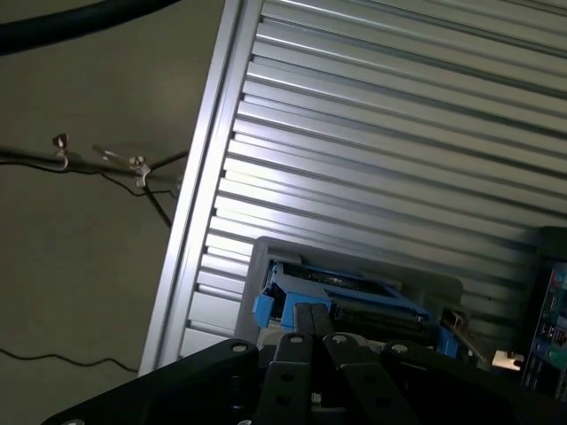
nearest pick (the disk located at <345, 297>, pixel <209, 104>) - the disk located at <345, 297>
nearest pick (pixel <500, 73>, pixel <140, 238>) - pixel <500, 73>
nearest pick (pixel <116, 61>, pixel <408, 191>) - pixel <408, 191>
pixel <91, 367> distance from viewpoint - 121.3 cm
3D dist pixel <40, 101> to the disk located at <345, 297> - 138.7 cm
